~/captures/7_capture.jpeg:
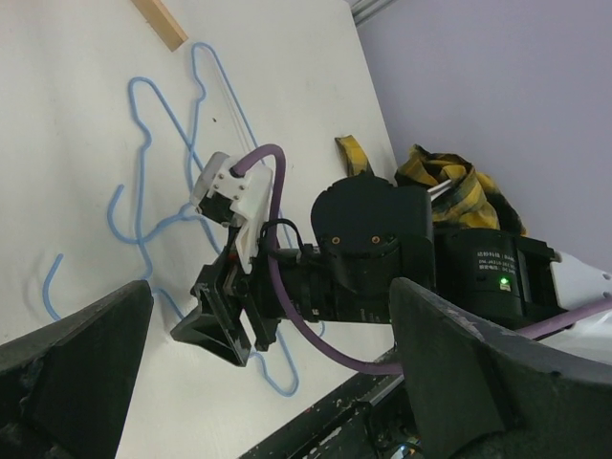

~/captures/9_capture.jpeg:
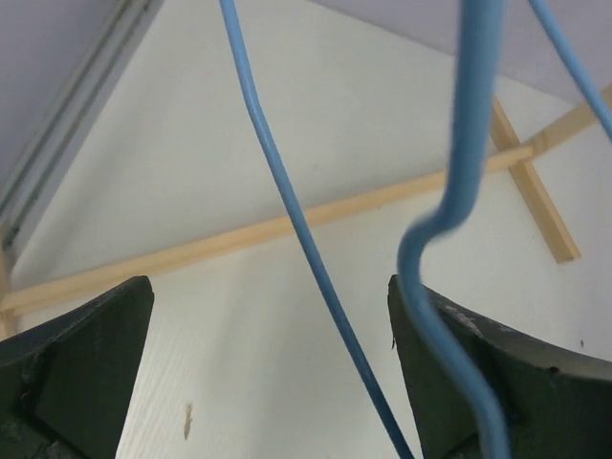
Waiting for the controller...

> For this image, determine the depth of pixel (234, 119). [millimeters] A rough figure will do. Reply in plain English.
The camera is separated from pixel (234, 119) by 473 mm.
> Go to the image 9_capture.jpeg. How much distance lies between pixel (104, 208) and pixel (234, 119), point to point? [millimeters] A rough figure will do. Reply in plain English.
Taking depth into account, pixel (104, 208) and pixel (234, 119) are 176 mm apart.
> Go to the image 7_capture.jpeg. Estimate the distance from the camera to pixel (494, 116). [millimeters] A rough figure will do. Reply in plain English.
The depth at pixel (494, 116) is 823 mm.
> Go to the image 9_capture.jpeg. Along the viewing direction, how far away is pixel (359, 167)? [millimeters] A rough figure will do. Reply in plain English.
The photo places pixel (359, 167) at a depth of 489 mm.
